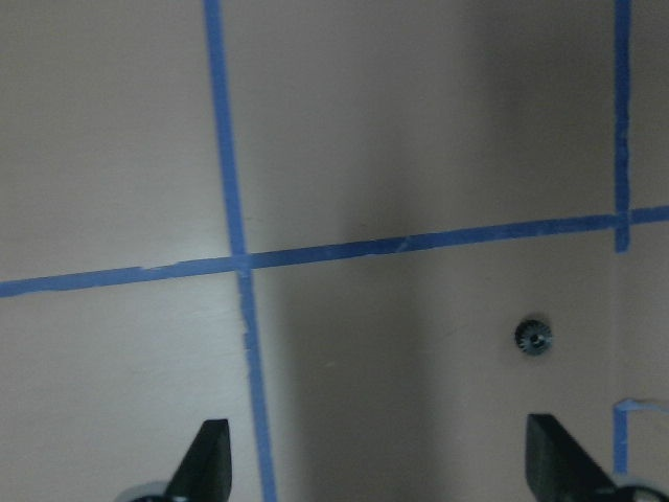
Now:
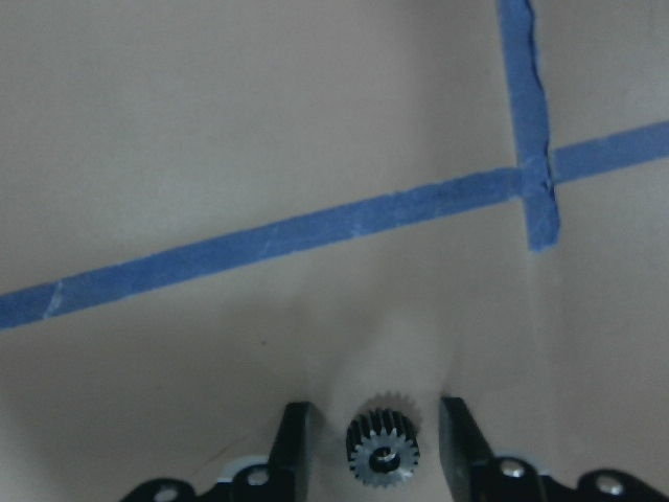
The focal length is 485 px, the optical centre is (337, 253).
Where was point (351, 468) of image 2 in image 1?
on the gripper
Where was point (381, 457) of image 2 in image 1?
on the gripper
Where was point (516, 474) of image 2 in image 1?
on the gripper
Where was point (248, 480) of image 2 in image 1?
on the gripper
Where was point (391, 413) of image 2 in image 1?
on the gripper
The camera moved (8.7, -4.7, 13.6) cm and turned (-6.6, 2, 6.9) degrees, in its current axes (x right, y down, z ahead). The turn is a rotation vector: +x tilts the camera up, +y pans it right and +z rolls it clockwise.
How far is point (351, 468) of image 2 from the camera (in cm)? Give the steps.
In image 1: it moves with the camera, so can't triangulate
Estimated depth ≈ 11.1 cm
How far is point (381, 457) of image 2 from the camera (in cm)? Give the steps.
In image 1: it moves with the camera, so can't triangulate
Estimated depth ≈ 12.5 cm
